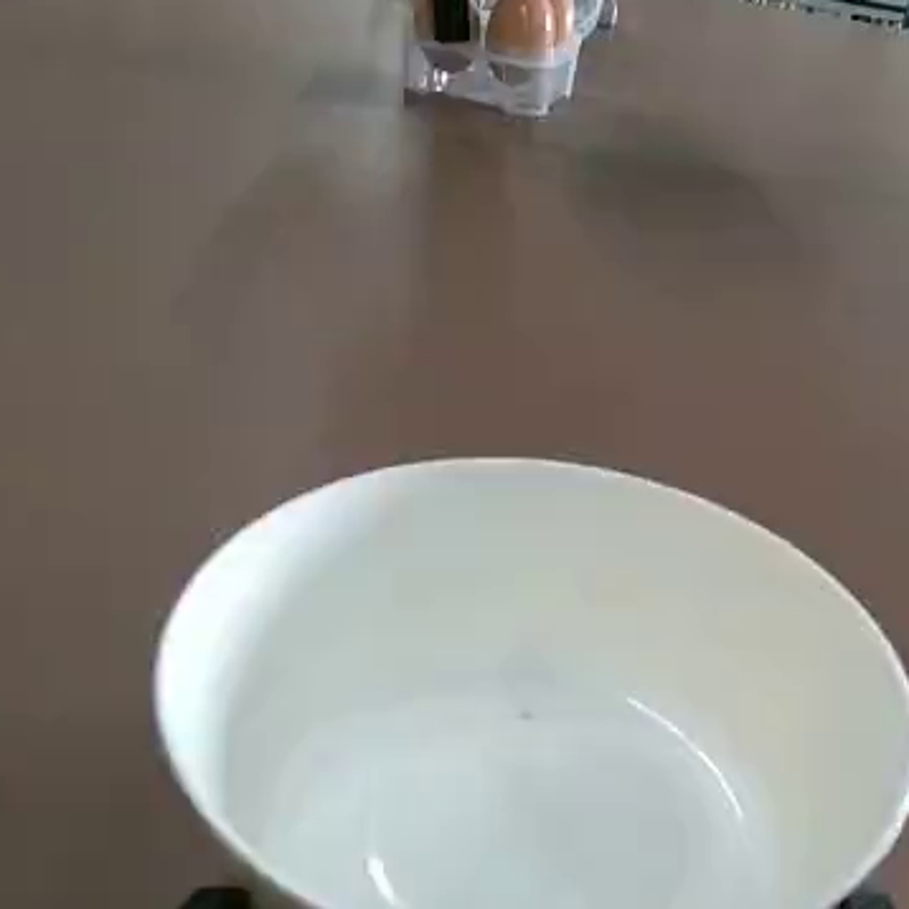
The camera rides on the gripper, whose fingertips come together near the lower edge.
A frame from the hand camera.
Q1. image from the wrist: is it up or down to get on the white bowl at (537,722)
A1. up

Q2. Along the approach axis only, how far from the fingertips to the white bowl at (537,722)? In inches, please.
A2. 1.7 in

